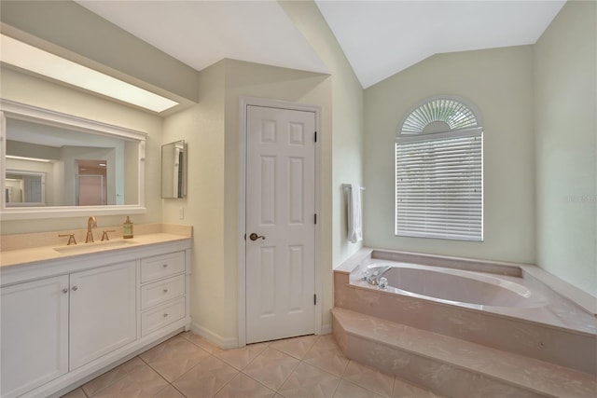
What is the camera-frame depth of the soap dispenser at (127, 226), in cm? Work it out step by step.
Opposite edges: (127, 216), (128, 238)
True size across the view ≈ 21.0 cm
Apparent size = sqrt((128 - 127)^2 + (238 - 216)^2) = 22 px
Focal length ≈ 230 px
Distance = focal length * true size / apparent size = 230 * 21.0 / 22 = 219.5 cm
